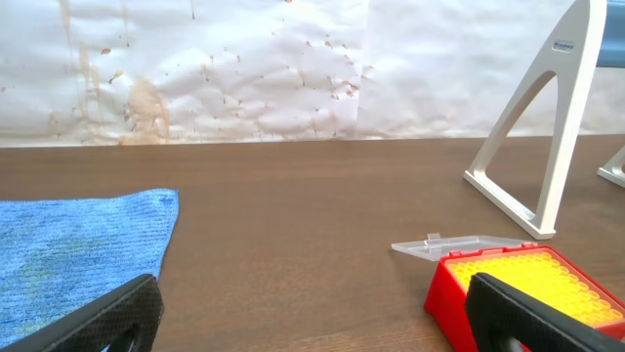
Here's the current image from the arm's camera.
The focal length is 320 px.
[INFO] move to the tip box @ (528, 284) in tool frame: 17.8 centimetres to the right / 12.4 centimetres down / 13.7 centimetres forward.
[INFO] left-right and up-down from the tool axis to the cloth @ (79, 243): 25.7 centimetres to the left / 14.0 centimetres down.
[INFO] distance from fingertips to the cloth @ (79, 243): 34.6 centimetres.
